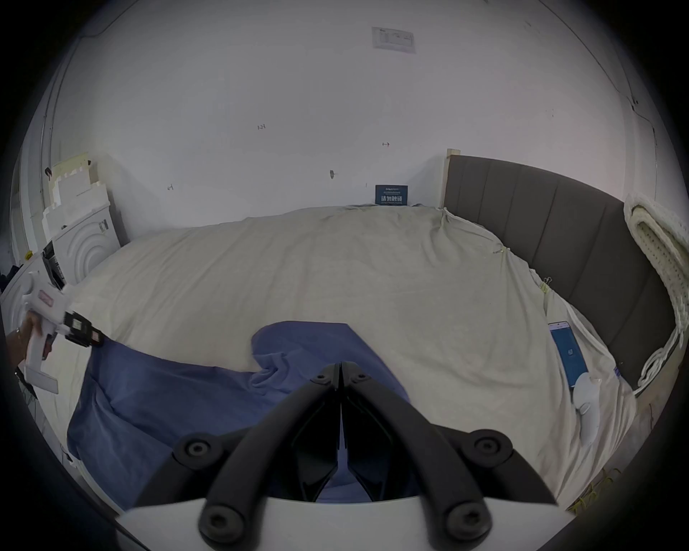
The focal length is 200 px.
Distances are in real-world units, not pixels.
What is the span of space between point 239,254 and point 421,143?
0.990 metres

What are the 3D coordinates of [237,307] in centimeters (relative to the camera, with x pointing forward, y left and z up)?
(37.1, 21.6, -6.4)

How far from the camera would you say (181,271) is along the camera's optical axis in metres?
0.498

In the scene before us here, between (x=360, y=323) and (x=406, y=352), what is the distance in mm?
93

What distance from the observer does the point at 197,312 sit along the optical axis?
0.354 m

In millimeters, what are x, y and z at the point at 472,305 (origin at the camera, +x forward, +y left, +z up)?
(351, -251, -58)

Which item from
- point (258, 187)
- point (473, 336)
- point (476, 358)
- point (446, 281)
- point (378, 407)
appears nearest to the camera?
point (378, 407)

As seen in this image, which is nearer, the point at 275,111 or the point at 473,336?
the point at 473,336

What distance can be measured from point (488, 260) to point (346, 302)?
0.413 meters

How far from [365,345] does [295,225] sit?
1.957 ft

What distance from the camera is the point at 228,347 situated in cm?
29.1

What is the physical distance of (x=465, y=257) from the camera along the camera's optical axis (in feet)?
1.630

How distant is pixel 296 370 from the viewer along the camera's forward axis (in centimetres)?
25.7

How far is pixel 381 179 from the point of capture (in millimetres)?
963

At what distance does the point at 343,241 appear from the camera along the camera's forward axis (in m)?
0.604

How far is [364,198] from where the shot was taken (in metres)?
1.014

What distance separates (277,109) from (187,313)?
3.153ft

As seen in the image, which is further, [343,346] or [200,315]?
[200,315]

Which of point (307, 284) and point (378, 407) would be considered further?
point (307, 284)

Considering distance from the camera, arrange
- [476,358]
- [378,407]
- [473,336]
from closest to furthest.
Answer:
[378,407] < [476,358] < [473,336]

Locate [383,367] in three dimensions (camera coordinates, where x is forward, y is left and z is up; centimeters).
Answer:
(26.0, -5.3, -12.6)

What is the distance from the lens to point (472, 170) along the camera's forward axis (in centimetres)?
65.3

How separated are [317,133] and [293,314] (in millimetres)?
885
